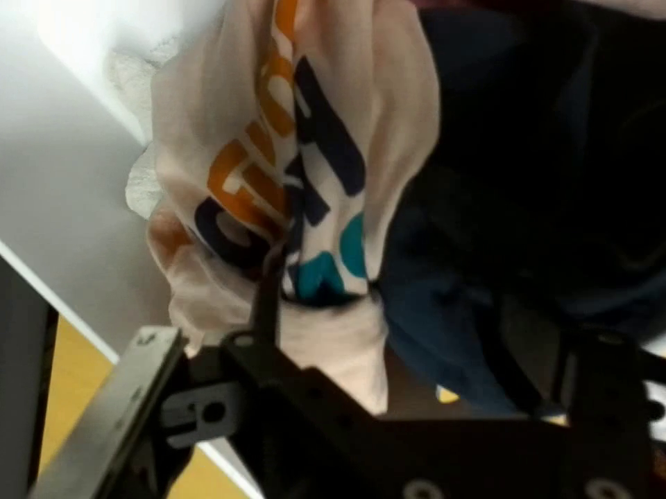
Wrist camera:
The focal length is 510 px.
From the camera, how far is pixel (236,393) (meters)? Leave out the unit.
0.094
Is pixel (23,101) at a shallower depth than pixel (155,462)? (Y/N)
N
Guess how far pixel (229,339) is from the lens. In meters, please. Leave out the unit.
0.121
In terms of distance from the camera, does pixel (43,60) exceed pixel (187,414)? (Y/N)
Y
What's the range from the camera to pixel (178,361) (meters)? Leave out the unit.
0.113
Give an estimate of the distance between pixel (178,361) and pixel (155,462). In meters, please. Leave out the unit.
0.022
